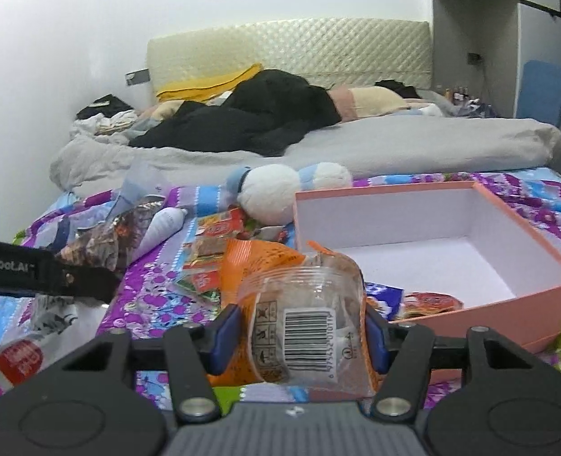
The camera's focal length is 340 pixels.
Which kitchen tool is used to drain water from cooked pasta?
A colander

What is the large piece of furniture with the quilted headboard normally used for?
Sleeping

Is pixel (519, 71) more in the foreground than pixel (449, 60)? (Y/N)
Y

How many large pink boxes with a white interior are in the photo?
There is one large pink box.

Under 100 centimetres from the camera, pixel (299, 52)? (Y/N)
N

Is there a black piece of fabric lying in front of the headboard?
Yes, a black piece of fabric is lying there.

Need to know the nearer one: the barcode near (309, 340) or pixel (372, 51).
the barcode near (309, 340)

